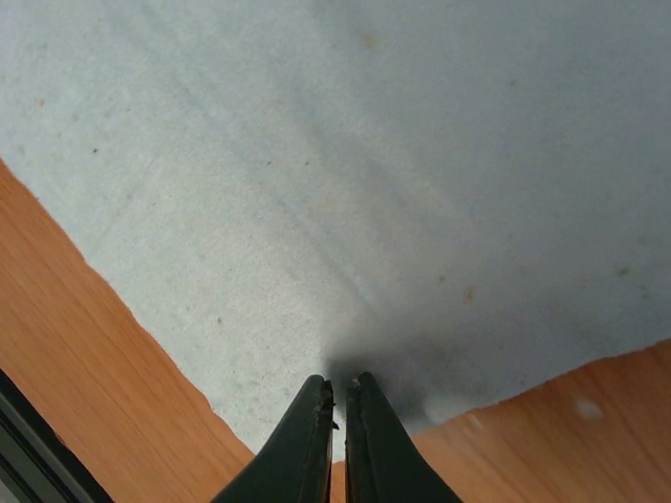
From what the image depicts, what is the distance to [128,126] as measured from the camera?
0.089 m

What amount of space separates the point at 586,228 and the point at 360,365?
0.170 feet

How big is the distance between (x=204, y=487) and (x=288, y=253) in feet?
0.318

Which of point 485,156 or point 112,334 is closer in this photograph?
point 485,156

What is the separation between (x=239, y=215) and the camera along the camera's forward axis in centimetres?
8.7

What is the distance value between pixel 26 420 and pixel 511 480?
0.178 metres

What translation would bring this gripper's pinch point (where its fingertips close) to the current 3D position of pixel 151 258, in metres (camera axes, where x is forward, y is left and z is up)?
(0.005, 0.047, 0.030)

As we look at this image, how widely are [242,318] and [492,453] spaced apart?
6.3cm

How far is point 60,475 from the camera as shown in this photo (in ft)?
0.547

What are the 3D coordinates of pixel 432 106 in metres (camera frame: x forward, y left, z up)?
(0.066, -0.016, 0.023)

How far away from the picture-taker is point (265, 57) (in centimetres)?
7.3

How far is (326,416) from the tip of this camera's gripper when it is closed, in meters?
0.021

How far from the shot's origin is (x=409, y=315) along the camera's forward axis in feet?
0.266

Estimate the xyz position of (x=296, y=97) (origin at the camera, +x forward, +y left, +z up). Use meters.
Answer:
(0.073, 0.007, 0.027)

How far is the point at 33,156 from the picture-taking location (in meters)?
0.103

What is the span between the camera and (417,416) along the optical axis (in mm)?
90

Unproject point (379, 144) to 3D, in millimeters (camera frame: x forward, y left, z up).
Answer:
(72, -8, 18)

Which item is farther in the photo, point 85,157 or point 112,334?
point 112,334

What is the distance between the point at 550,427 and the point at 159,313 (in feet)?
0.311

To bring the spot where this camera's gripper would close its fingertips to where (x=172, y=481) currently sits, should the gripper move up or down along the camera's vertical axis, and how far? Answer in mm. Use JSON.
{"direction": "down", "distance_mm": 47}

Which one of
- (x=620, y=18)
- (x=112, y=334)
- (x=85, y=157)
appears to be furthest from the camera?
(x=112, y=334)

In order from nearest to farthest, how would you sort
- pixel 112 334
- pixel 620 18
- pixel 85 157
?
pixel 620 18, pixel 85 157, pixel 112 334

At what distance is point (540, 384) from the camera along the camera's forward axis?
0.076m

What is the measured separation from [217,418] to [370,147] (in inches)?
3.57

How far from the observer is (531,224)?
0.066 metres

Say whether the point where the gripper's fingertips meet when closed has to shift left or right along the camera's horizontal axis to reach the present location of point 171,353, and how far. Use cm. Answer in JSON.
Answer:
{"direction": "left", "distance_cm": 4.7}

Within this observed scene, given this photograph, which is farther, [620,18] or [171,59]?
[171,59]
